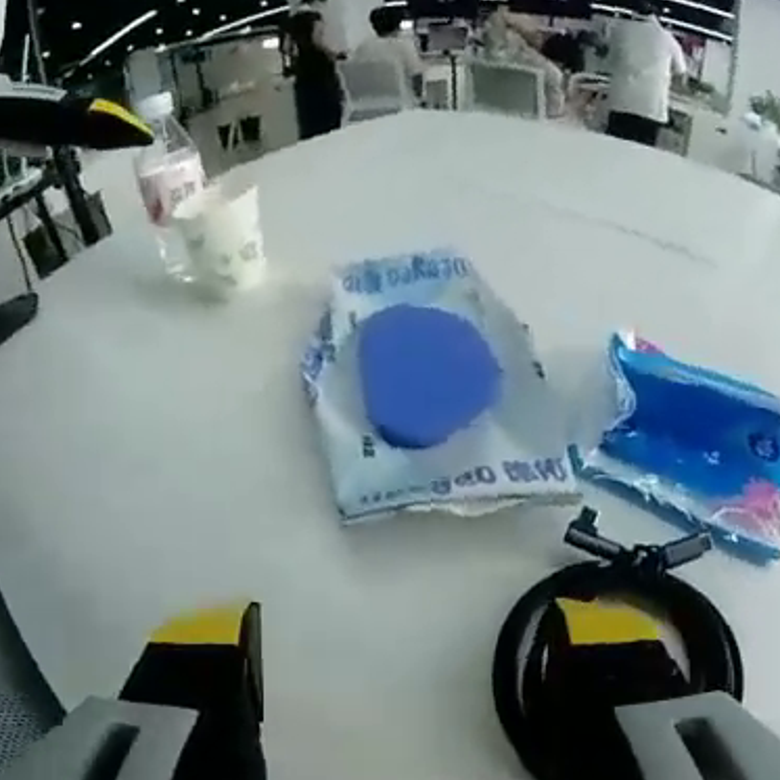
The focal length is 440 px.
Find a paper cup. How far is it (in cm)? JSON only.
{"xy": [218, 224], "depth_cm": 27.6}
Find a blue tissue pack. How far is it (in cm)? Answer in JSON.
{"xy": [701, 444], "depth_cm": 19.0}
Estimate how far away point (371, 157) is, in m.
0.606
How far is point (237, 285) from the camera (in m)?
0.319
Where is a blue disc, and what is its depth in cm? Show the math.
Position in the image: (431, 373)
Edges: (360, 377), (500, 377)
Span in pixels = 500 - 360 = 140 px
Real span ≈ 7.7 cm
Distance from the camera = focal length × real span / span in pixels = 440 × 7.7 / 140 = 24.2 cm
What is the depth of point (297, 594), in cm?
17.1
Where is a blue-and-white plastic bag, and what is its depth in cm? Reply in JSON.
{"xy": [511, 456], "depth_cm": 19.5}
